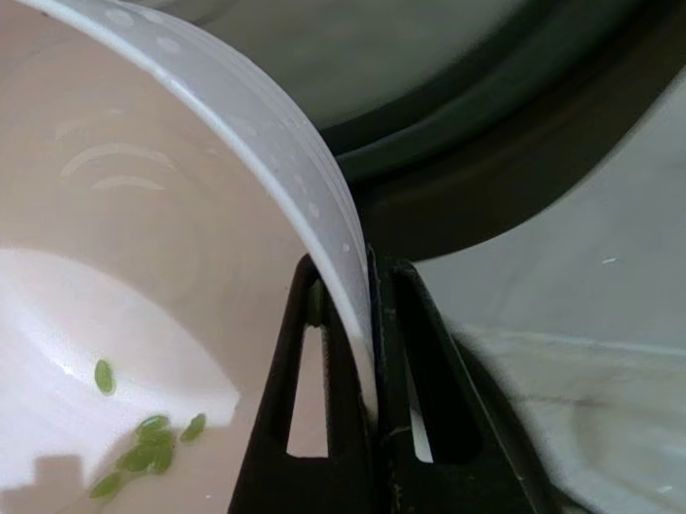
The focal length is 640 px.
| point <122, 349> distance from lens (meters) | 0.20 |
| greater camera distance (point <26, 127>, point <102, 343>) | point <102, 343> |
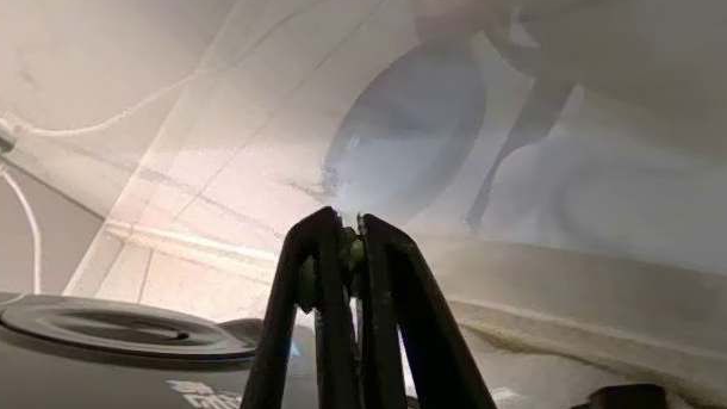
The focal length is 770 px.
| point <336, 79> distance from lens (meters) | 0.30 |
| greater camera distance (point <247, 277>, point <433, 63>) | point <247, 277> |
